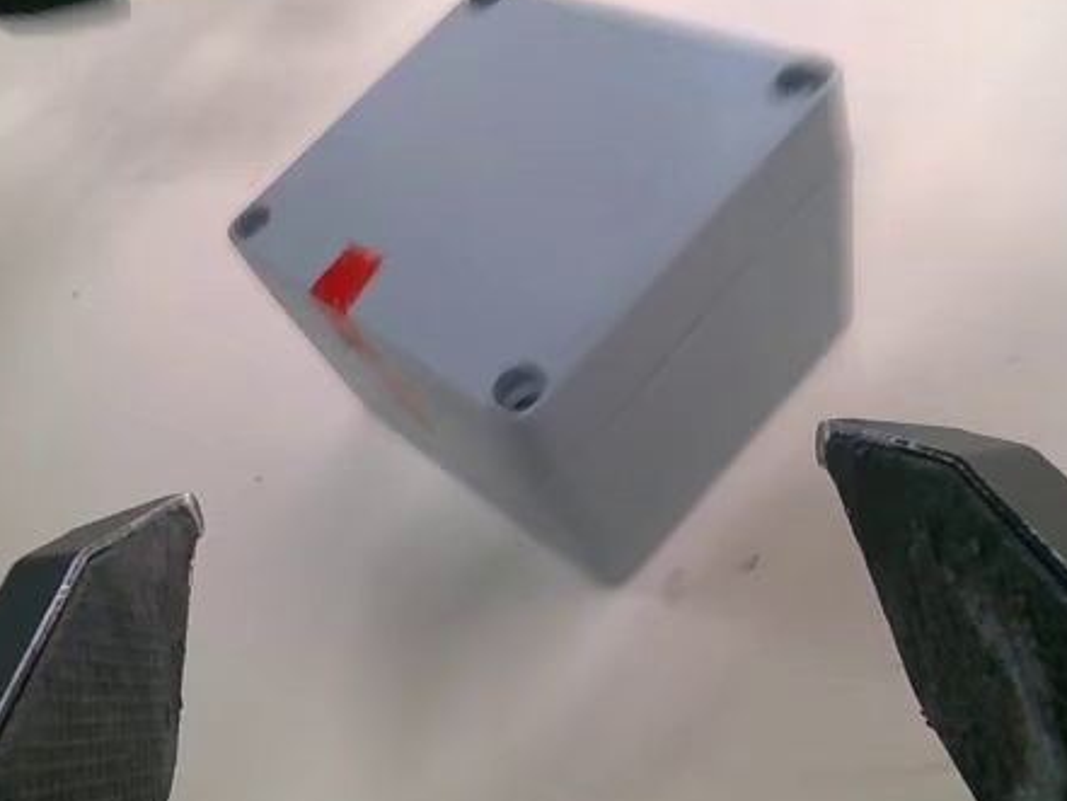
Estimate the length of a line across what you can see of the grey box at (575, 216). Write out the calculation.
Actual span ≈ 9.2 cm
Opposite edges: (397, 63), (784, 396)
Apparent span = √((784 − 397)² + (396 − 63)²) = 511 px
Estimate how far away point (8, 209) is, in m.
0.308
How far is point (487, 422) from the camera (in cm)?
13.1
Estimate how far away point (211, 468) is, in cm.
21.2
